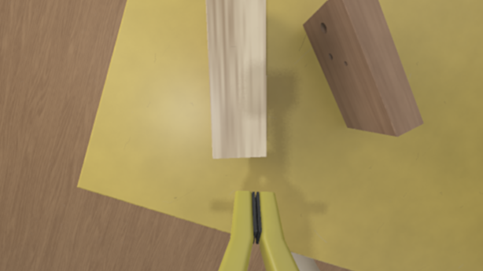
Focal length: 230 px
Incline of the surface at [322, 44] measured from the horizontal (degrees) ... 90°
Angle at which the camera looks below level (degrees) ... 81°
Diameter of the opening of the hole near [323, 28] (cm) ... 1.0 centimeters
